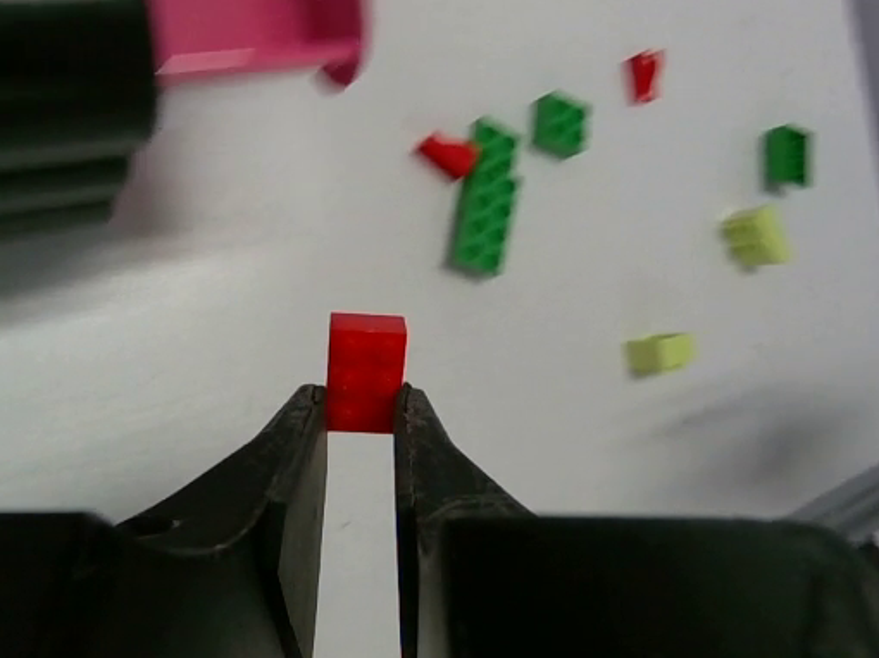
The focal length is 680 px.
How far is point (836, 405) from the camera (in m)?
0.593
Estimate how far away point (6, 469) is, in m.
0.296
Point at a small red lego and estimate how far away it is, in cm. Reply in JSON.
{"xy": [367, 371], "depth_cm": 13.9}
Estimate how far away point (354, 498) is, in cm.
37.2
